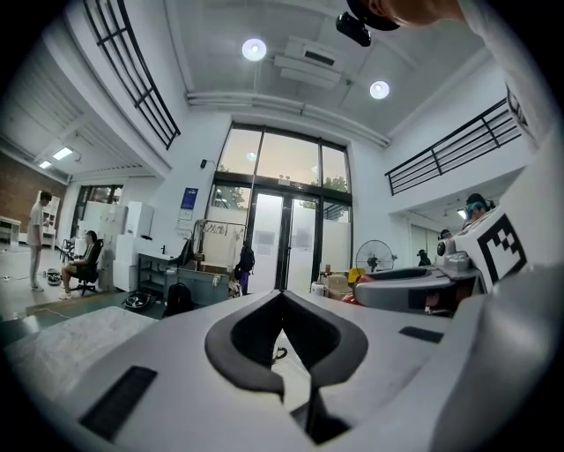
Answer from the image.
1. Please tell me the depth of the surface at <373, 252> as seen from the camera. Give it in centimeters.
228 cm
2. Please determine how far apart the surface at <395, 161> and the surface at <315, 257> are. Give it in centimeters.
401 cm
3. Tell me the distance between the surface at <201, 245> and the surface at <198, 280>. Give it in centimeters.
79 cm
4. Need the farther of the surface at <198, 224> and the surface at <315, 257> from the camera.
The surface at <315, 257>
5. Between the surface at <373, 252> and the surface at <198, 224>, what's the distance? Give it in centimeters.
340 cm
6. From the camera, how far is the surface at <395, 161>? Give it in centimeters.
326 cm
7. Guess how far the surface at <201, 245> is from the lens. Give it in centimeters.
239 cm
